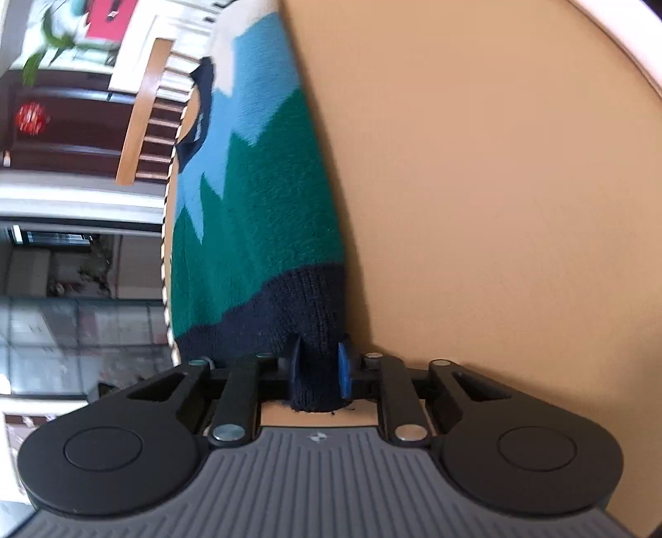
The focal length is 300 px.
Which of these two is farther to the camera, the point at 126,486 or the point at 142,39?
the point at 142,39

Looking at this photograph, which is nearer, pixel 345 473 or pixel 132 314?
pixel 345 473

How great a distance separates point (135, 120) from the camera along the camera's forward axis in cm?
68.2

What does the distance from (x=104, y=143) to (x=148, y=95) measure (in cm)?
137.7

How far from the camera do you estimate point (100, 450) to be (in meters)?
0.043

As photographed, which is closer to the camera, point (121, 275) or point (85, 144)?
point (85, 144)

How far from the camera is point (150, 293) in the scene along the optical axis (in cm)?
323.6

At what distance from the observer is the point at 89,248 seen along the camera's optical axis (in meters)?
3.078

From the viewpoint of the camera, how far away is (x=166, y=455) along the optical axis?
4.7 centimetres

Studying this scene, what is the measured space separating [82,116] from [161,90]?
1.289 m

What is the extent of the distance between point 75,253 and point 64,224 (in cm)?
197.1

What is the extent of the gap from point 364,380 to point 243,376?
3.8 cm

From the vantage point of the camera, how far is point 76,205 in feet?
5.446

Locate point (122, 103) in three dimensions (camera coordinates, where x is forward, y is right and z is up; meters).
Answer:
(1.387, -1.212, 1.027)

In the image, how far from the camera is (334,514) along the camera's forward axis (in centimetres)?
3.8

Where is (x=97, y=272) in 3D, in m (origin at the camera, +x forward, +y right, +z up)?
(3.237, -2.880, -0.016)

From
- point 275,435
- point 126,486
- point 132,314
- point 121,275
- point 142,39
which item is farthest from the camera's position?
point 121,275

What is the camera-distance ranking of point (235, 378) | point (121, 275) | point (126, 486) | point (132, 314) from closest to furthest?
point (126, 486), point (235, 378), point (132, 314), point (121, 275)

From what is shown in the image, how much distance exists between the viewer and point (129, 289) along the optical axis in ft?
10.346

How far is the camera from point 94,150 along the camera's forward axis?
5.137ft

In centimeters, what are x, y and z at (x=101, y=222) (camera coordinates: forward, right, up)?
(185.8, -163.6, 36.4)

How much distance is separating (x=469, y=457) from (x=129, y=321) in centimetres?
239.3

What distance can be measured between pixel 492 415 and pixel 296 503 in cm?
4.8
